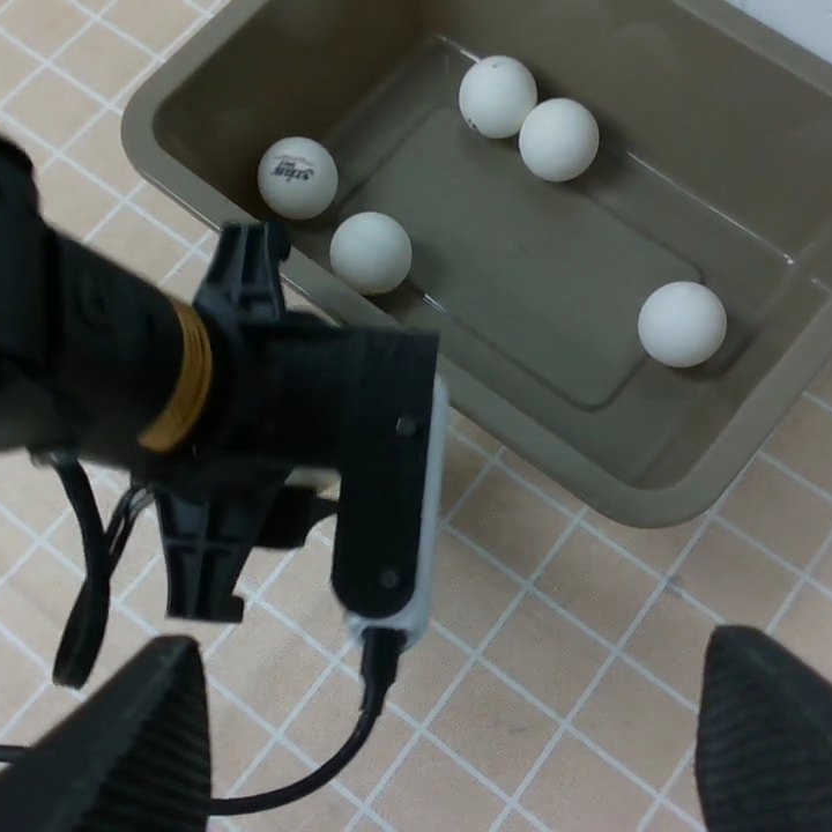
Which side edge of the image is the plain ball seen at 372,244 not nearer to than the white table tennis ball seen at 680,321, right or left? right
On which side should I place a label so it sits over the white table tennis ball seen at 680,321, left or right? right
